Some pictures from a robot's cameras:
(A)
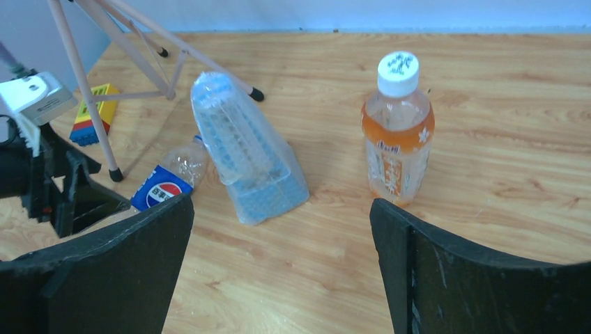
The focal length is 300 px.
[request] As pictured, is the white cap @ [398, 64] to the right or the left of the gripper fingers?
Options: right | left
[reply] right
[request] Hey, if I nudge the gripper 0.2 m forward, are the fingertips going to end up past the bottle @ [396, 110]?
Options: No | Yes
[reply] Yes
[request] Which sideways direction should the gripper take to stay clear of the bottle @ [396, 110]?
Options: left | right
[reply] left
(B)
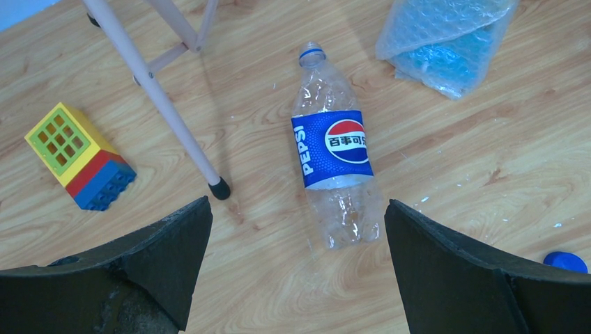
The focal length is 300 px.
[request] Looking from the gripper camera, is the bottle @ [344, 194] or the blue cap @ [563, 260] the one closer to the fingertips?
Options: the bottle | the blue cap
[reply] the bottle
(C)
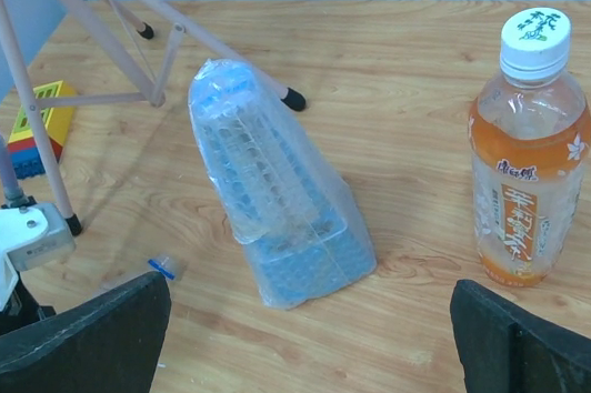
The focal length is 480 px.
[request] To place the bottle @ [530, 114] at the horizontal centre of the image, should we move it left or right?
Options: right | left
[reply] left
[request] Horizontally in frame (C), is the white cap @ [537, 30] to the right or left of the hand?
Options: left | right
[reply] right
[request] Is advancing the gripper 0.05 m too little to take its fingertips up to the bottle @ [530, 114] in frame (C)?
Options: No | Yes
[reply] Yes
